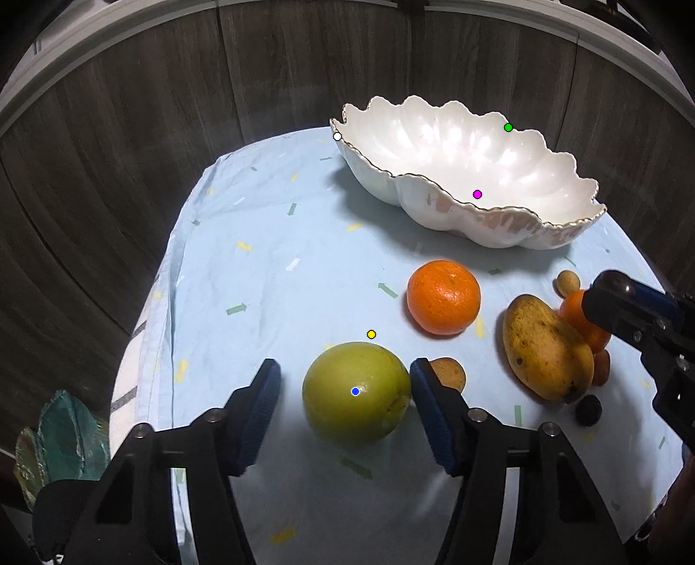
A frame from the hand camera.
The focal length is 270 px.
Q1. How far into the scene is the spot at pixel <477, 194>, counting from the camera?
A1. approximately 24.1 centimeters

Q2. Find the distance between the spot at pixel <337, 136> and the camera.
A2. approximately 19.3 centimeters

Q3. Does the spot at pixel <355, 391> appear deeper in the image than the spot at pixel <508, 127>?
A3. no

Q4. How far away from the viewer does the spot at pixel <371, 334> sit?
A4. approximately 15.7 centimeters

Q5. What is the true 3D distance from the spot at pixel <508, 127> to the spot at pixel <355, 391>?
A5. approximately 38.1 centimeters

